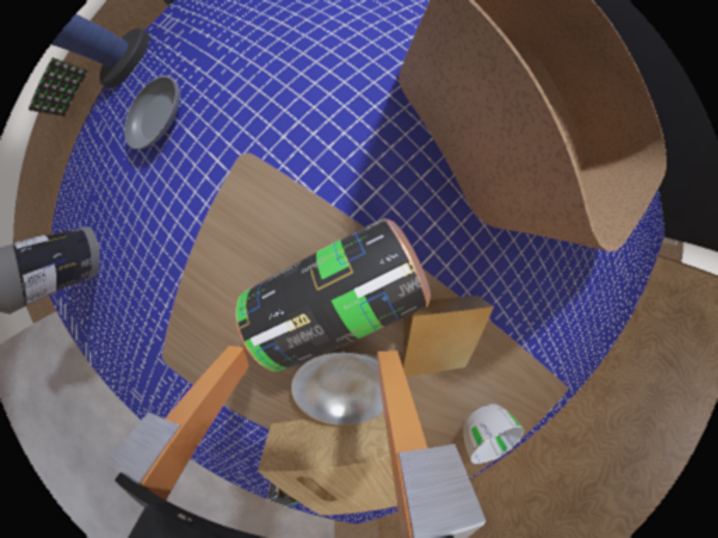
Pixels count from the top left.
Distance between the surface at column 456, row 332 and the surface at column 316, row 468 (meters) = 0.182
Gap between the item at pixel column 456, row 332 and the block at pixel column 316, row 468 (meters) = 0.036
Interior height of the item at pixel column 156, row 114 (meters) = 0.016
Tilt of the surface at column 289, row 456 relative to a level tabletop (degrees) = 90
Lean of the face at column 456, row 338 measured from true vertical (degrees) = 71
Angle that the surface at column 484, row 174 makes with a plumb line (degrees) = 0
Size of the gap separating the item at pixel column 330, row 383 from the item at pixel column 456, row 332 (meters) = 0.019
